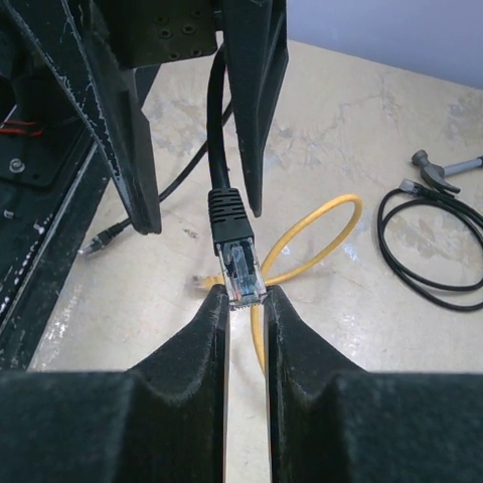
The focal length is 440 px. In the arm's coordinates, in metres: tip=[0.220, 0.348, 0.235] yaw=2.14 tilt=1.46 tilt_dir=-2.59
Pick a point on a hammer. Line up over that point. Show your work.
Hammer: at (432, 171)
Going straight down, the gripper lands at: (247, 324)
Offset right in the image ≈ 0.237 m
Offset up in the image ≈ 0.297 m
Image right, in the arm's axes = (cos(yaw), sin(yaw)) = (cos(2.14), sin(2.14)) = (-0.539, 0.842)
Image up, in the arm's axes = (-sin(yaw), cos(yaw)) = (-0.842, -0.539)
Move = offset right × image right + offset up × image up = 0.237 × (-0.539, 0.842) + 0.297 × (-0.842, -0.539) = (-0.378, 0.039) m
New position = tip + move = (0.220, 0.348) + (-0.378, 0.039) = (-0.158, 0.387) m
Length of the move = √((-0.378)² + 0.039²) = 0.380 m
Lined up to begin with (within 0.02 m)? 0.380 ≥ 0.02, so no
